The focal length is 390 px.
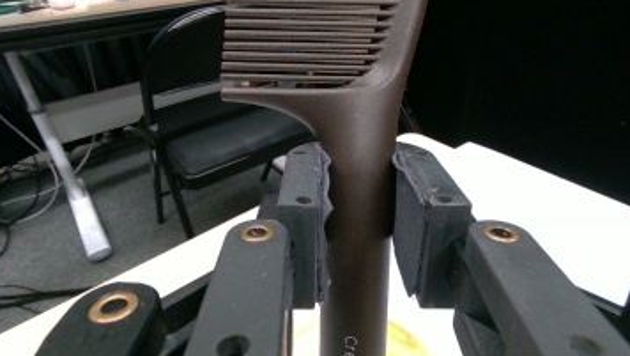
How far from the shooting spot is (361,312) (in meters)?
0.106

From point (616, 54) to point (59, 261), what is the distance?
5.463ft

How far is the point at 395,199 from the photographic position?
0.105 meters

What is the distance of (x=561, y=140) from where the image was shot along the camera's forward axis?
1020mm

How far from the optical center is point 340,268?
0.103 meters

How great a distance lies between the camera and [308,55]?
0.099m

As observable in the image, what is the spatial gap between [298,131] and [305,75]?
0.944 meters

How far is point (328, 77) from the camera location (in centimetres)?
9.9

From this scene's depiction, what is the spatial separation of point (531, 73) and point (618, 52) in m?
0.207

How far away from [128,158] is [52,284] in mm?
709

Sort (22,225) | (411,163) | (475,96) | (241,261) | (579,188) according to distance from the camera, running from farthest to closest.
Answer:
(22,225) > (475,96) > (579,188) > (411,163) > (241,261)

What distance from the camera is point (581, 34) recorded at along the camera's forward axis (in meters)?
0.895

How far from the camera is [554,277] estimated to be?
0.198ft

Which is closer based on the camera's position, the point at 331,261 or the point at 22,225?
the point at 331,261

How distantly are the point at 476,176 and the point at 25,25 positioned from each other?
0.856 meters

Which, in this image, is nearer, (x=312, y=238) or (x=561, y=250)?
(x=312, y=238)

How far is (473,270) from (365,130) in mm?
43

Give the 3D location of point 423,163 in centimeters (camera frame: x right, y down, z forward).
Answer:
(2.8, -0.4, 9.7)

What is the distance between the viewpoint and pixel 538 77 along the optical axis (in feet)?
3.319

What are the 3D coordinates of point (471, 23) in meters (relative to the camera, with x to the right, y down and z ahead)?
(0.471, -0.464, 1.129)

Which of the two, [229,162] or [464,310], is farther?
[229,162]

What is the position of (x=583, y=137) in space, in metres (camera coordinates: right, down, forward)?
(0.704, -0.107, 0.972)

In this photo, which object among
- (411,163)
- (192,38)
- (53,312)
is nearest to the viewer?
(411,163)
